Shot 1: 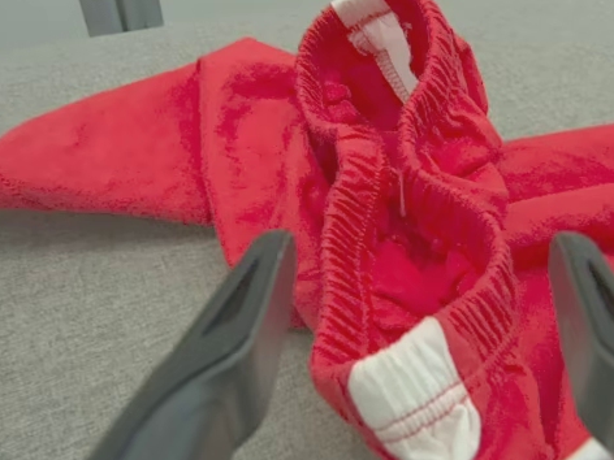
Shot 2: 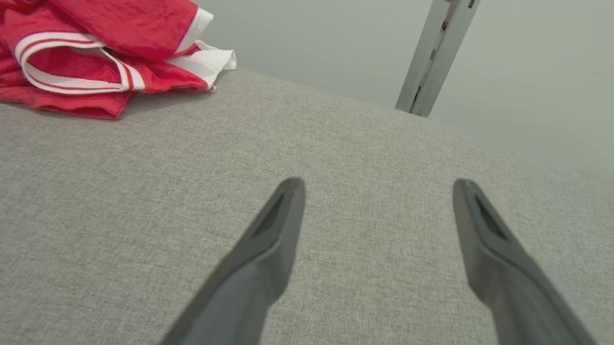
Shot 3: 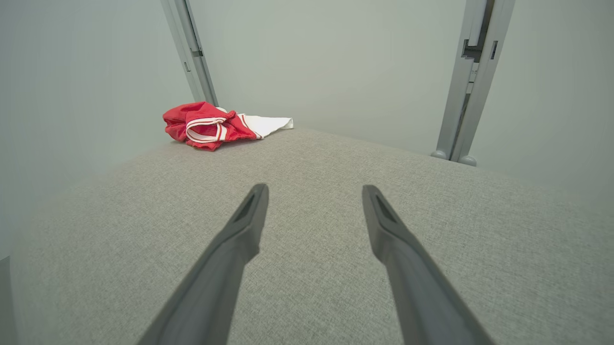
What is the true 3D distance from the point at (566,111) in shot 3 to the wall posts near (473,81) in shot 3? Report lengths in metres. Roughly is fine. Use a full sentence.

The estimated distance from the wall posts near (473,81) in shot 3 to the point at (566,111) in shot 3 is 0.18 m.

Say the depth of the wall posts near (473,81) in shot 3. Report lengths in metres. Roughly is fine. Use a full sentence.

The distance between the lens and the wall posts near (473,81) in shot 3 is 0.52 m.

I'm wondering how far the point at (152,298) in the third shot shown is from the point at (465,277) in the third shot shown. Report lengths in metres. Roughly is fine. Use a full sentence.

Measured point to point, the point at (465,277) in the third shot shown and the point at (152,298) in the third shot shown are 0.27 m apart.

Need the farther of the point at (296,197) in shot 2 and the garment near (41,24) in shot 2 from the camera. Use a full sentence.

For the point at (296,197) in shot 2 versus the garment near (41,24) in shot 2, the deeper object is the garment near (41,24) in shot 2.

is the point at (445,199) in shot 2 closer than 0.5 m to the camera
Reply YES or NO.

YES

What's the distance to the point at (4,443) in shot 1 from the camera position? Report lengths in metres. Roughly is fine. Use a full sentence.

Seen from the camera, the point at (4,443) in shot 1 lies at a depth of 0.19 m.

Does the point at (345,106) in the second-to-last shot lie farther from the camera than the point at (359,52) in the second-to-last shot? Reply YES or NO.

NO

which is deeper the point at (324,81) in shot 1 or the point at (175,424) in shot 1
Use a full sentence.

Between the point at (324,81) in shot 1 and the point at (175,424) in shot 1, the object deeper in the scene is the point at (324,81) in shot 1.

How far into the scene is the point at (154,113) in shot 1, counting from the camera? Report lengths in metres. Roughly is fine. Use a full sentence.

The depth of the point at (154,113) in shot 1 is 0.25 m.

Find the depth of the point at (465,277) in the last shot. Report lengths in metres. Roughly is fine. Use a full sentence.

The depth at the point at (465,277) in the last shot is 0.19 m.

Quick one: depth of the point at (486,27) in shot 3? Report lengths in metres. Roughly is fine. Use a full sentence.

The distance from the camera to the point at (486,27) in shot 3 is 0.46 m.

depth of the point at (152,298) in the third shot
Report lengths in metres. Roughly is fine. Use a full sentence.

In camera coordinates, the point at (152,298) in the third shot has a depth of 0.21 m.

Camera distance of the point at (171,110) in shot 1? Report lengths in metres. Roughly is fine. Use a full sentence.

The distance from the camera to the point at (171,110) in shot 1 is 0.26 m.

